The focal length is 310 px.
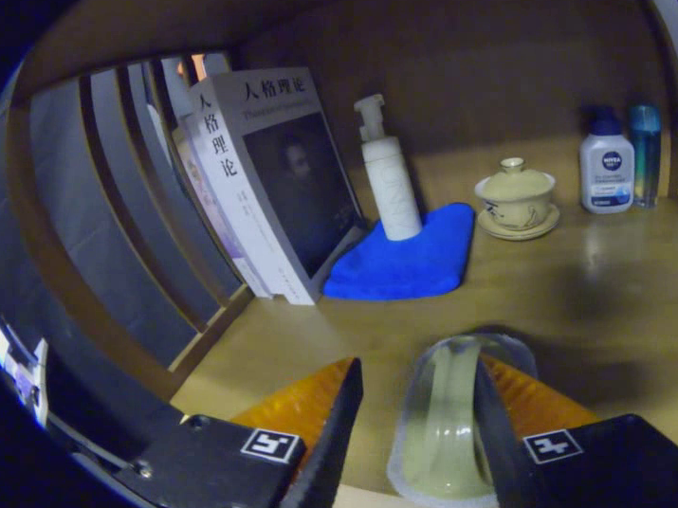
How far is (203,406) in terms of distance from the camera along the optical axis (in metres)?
0.22

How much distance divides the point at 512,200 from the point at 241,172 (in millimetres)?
238

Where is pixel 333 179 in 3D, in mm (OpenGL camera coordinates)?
(-10, 100, -354)

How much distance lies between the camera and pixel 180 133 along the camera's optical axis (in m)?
0.26

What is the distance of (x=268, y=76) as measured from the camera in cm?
25.4

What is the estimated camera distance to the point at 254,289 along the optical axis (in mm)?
355

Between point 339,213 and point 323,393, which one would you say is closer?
point 323,393

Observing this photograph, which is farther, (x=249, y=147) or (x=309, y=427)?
(x=249, y=147)

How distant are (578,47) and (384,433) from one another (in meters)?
0.42

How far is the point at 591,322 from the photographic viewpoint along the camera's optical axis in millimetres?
149

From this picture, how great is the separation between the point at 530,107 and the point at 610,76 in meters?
0.11

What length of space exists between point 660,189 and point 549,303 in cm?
25.5

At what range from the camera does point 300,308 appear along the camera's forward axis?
0.31 metres

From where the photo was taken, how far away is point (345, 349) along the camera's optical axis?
0.23 meters

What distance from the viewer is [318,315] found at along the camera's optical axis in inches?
11.35

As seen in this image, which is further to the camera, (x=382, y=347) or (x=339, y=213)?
(x=339, y=213)

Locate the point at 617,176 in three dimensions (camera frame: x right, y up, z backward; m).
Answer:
(0.277, 0.091, -0.204)

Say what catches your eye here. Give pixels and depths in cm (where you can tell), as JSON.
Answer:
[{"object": "slim blue bottle", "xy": [645, 151], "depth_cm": 17.7}, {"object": "blue cloth", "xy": [400, 260], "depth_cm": 28.0}, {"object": "saucer", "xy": [509, 234], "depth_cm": 25.9}, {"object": "clear blister pack", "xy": [446, 440]}, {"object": "wooden countertop", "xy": [641, 313], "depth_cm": 12.7}, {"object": "white pump bottle", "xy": [388, 179], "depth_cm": 30.8}]
